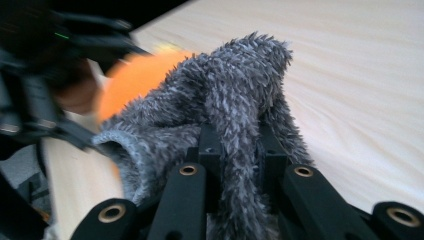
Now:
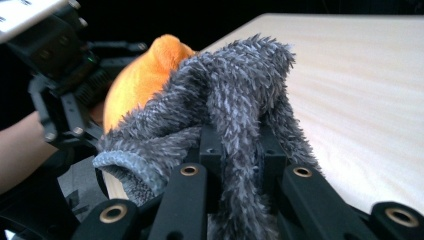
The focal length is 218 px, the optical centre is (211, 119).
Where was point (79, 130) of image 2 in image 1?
moved
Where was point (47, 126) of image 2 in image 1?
moved
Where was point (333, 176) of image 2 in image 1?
[301, 131]
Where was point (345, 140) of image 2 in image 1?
[316, 95]
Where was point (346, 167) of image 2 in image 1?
[315, 122]
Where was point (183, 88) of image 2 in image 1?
moved
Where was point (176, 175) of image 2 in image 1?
on the gripper
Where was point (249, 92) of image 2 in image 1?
moved
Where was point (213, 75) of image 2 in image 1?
moved
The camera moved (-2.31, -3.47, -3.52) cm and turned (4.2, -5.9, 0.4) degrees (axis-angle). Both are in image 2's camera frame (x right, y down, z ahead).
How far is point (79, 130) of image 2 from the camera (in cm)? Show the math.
Match in image 1: it moved, so can't triangulate
Depth ≈ 16.6 cm
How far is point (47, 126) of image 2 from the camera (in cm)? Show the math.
Match in image 1: it moved, so can't triangulate
Depth ≈ 16.9 cm
